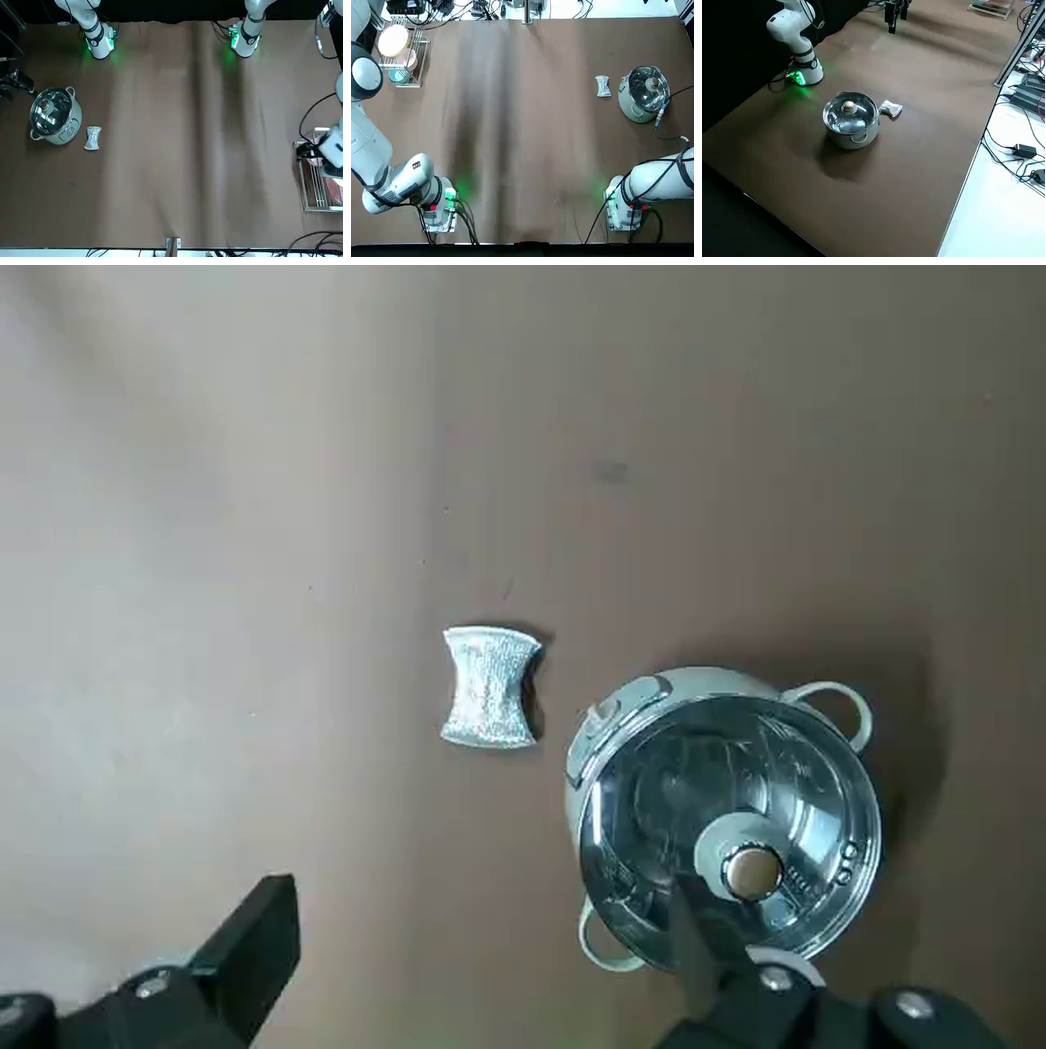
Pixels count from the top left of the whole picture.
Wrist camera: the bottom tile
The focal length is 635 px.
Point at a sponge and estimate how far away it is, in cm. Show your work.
Location: (490, 690)
Edge pixels: (489, 747), (493, 626)
Size in pixels = √((493 − 489)² + (747 − 626)²) = 121 px
Physical size ≈ 12.1 cm
Distance = focal length × physical size ÷ size in pixels = 635 × 12.1 ÷ 121 = 63.5 cm
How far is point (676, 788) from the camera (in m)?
0.63
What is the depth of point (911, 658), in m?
0.62
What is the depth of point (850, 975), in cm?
65.9
